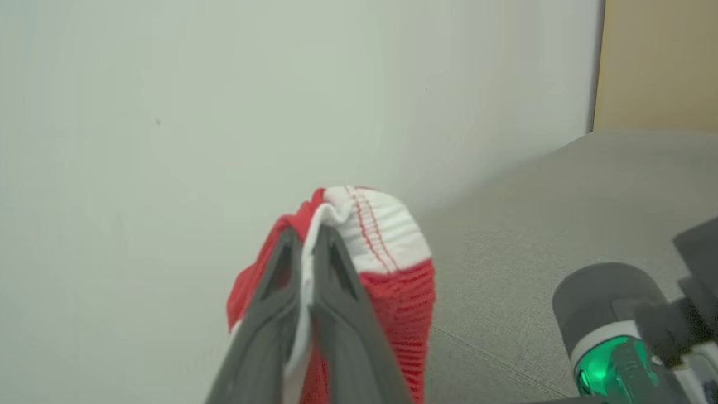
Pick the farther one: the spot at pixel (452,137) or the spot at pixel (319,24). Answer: the spot at pixel (452,137)
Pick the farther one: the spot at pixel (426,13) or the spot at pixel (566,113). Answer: the spot at pixel (566,113)
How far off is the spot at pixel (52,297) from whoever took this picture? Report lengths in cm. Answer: 44.6 cm
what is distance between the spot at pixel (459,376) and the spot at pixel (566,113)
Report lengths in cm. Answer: 117.4 cm
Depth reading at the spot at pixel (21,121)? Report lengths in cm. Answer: 40.1 cm
